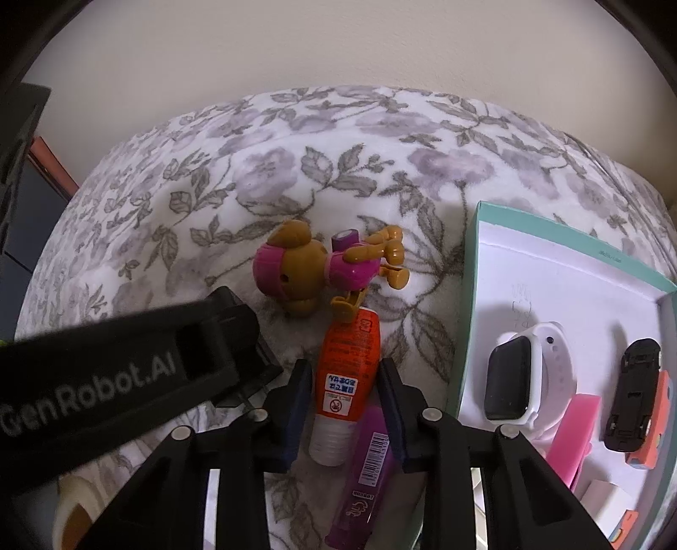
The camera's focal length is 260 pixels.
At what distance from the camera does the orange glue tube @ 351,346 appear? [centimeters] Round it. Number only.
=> 11
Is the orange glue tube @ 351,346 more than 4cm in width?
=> No
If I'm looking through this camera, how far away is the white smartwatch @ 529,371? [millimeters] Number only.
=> 83
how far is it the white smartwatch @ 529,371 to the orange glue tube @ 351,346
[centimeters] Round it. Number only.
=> 8
